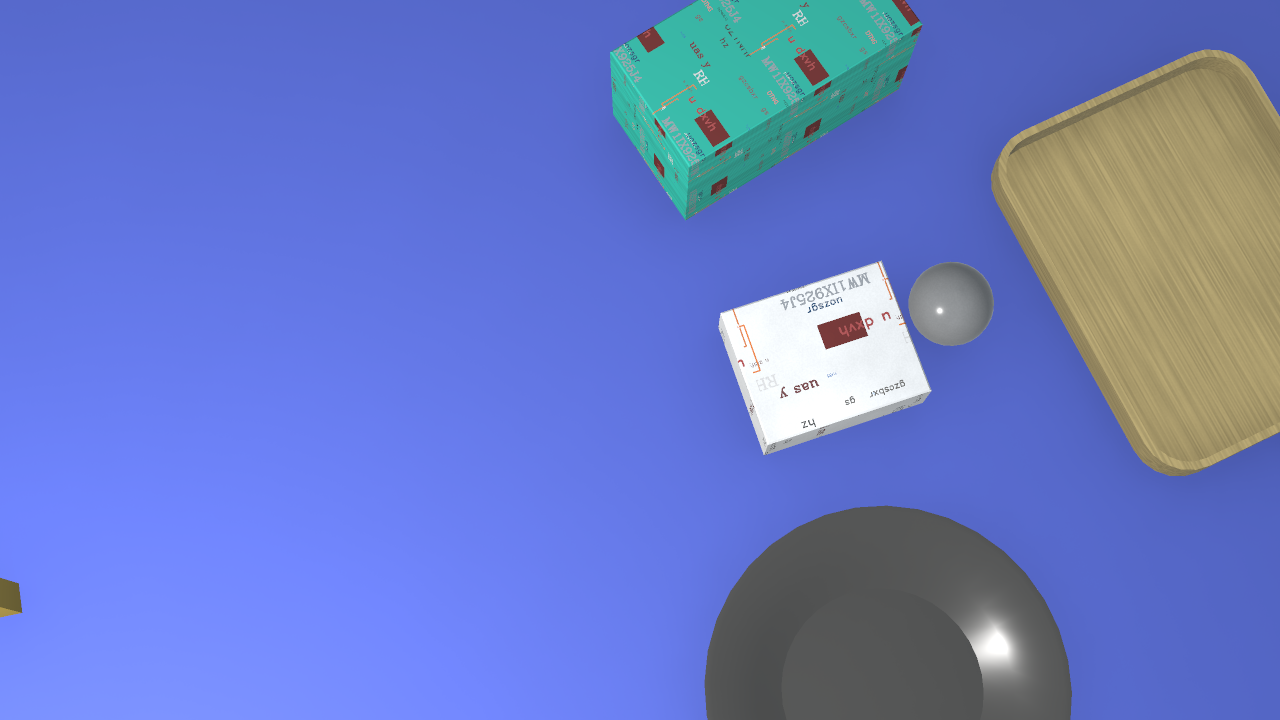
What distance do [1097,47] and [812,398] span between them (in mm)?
242

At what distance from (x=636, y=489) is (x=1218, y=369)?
11.21 inches

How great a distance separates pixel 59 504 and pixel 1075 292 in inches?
19.55

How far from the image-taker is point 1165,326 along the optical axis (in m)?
0.827

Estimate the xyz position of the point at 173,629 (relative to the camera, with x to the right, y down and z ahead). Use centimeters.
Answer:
(-21.7, 12.5, 79.8)

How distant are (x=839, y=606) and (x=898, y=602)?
2.7 cm

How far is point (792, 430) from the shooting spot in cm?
79.0

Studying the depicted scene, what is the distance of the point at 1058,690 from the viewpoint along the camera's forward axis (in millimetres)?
769

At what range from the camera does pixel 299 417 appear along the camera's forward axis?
821 mm

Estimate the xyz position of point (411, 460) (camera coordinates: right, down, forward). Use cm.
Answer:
(-10.9, 4.8, 81.6)

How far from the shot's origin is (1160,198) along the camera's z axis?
0.842m

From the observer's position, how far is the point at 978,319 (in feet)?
2.616

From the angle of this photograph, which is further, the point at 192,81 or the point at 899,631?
the point at 192,81

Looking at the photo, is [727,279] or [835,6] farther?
[727,279]

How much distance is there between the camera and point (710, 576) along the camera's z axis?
31.61 inches

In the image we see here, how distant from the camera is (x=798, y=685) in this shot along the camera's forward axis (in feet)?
2.582
